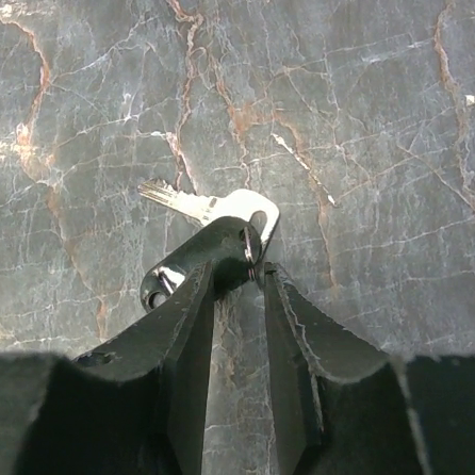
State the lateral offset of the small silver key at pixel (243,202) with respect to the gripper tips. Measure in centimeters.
0.2cm to the right
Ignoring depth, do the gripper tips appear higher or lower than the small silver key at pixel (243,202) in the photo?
lower
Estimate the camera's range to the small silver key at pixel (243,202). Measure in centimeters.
16.2cm
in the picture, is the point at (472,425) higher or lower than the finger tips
lower
